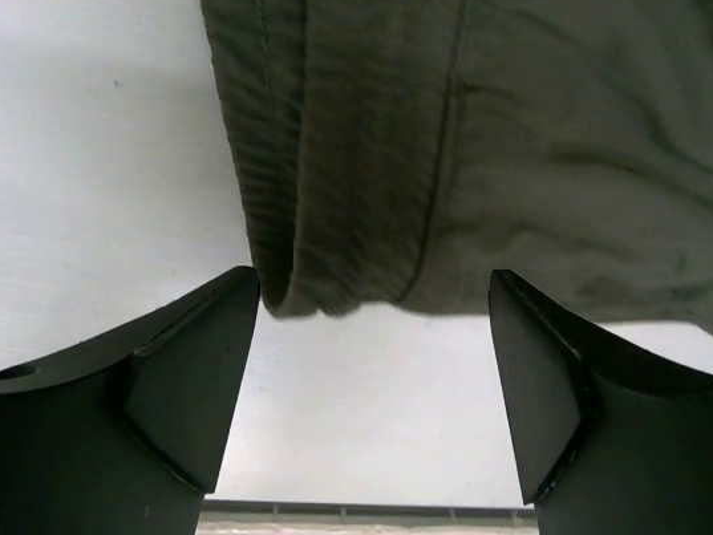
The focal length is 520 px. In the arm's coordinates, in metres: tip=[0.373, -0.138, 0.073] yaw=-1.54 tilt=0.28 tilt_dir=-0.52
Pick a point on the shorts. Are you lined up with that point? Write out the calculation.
Shorts: pixel (361, 163)
Spot straight below the gripper: (354, 177)
Gap right in the image ≈ 0.003 m
Gap up in the image ≈ 0.005 m
Image right, in the arm's axes = (cos(yaw), sin(yaw)) = (cos(-1.54), sin(-1.54)) = (0.031, -1.000)
Image up, in the arm's axes = (-sin(yaw), cos(yaw)) = (1.000, 0.031)
Move = gap right × image right + gap up × image up = 0.003 × (0.031, -1.000) + 0.005 × (1.000, 0.031) = (0.005, -0.003) m
Goal = tip + move = (0.373, -0.138) + (0.005, -0.003) = (0.378, -0.141) m
Distance to move = √(0.005² + (-0.003)²) = 0.006 m
Lined up (within 0.02 m)? 0.006 < 0.02, so yes
